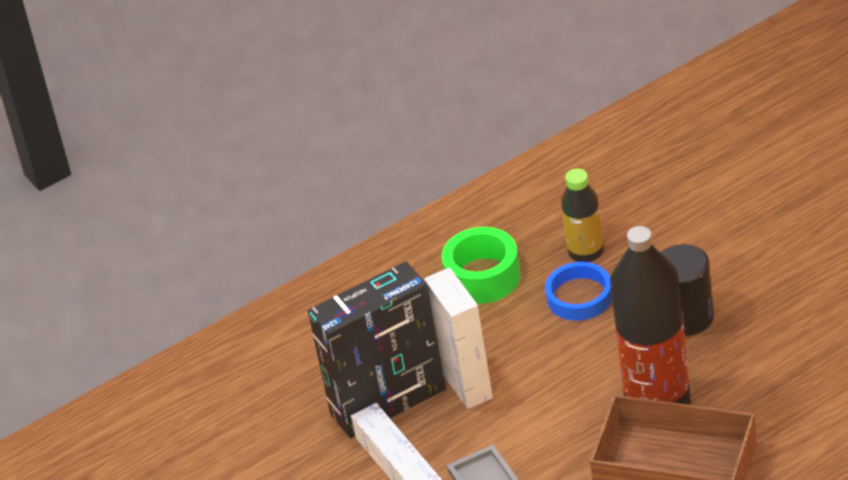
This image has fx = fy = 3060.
Operator: What's the range from the camera to the bottle at (649, 323) in feet?
Robot: around 12.8 feet
Operator: What's the range from the camera to the spot at (586, 237) in feet?
Robot: around 14.0 feet
Operator: What's the range from the camera to the box at (378, 346) in feet?
Robot: around 13.2 feet
Operator: What's the range from the camera to the spot at (633, 467) in feet?
Robot: around 12.9 feet
Operator: What's the range from the camera to the spot at (286, 284) in feet?
Robot: around 14.2 feet
Operator: What's the range from the camera to the spot at (565, 278) in feet?
Robot: around 14.0 feet
